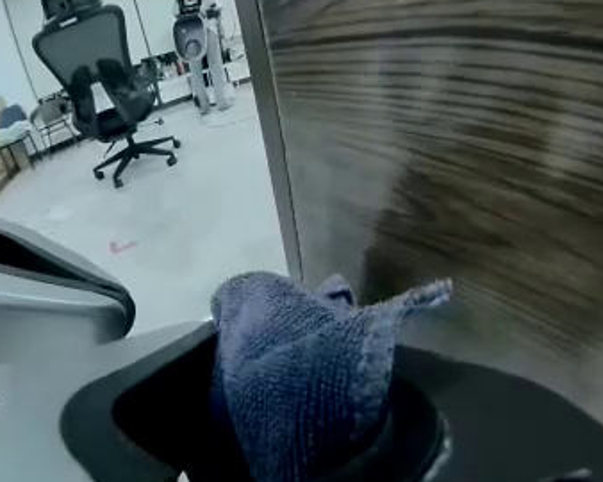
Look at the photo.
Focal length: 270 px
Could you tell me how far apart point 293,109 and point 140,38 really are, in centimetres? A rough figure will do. Approx. 434 cm
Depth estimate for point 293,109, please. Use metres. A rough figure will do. Approx. 0.11 m
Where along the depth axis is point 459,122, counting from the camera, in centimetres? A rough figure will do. Approx. 7 cm
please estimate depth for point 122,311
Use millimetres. Approx. 94 mm
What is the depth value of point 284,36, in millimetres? Approx. 92 mm
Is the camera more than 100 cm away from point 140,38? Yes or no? Yes
